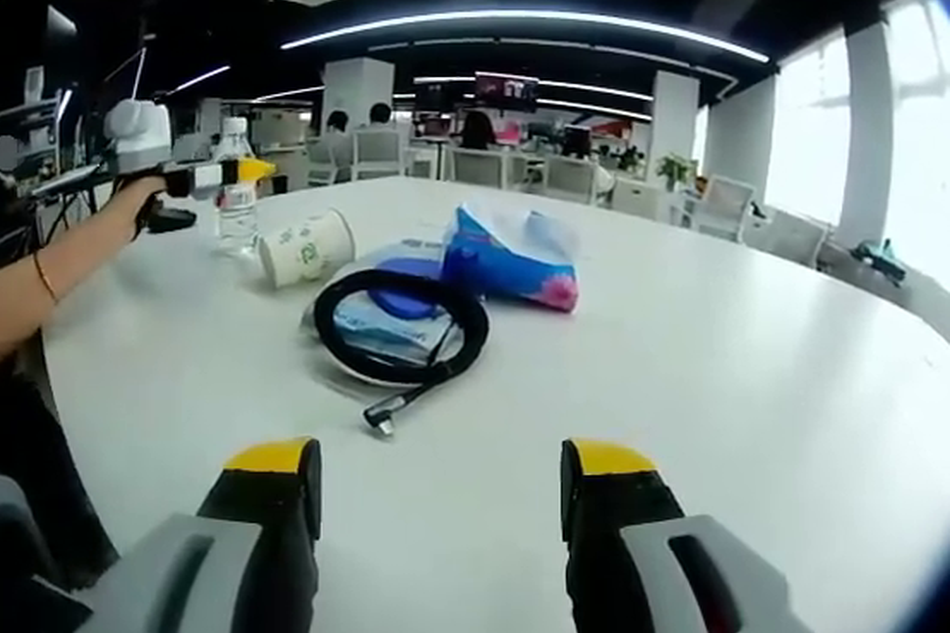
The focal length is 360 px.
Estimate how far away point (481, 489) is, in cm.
15.4
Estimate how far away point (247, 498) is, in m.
0.069
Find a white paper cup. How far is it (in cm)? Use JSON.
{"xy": [304, 251], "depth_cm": 35.1}
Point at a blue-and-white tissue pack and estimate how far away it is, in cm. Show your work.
Pixel: (501, 254)
Edges: (447, 239), (573, 266)
Size in the image = sqrt((573 - 447)^2 + (266 - 239)^2) = 129 px
Actual size: about 12.6 cm
Distance = focal length * actual size / size in the image = 360 * 12.6 / 129 = 35.2 cm
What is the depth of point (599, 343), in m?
0.284
